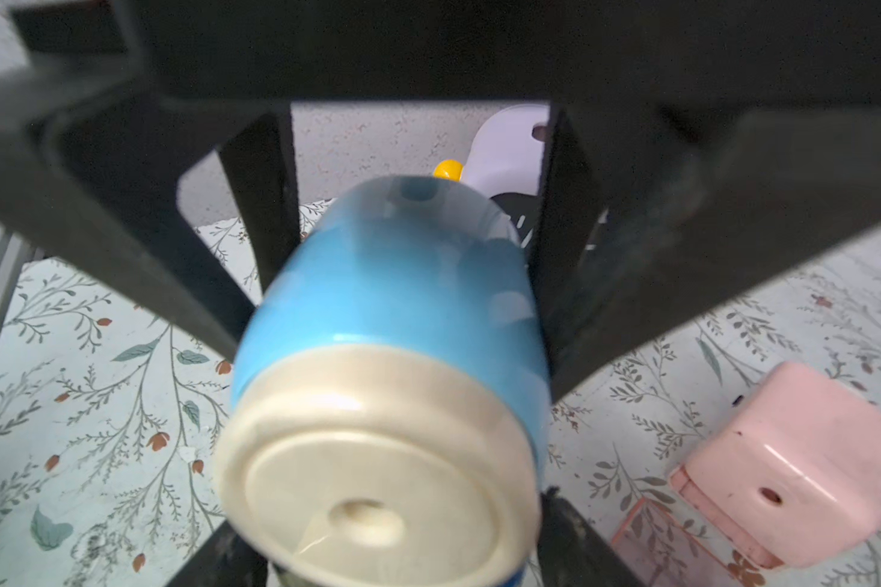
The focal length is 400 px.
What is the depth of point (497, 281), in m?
0.069
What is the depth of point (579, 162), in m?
0.081
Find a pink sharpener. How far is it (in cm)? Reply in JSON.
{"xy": [792, 479], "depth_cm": 16.4}
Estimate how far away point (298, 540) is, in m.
0.063
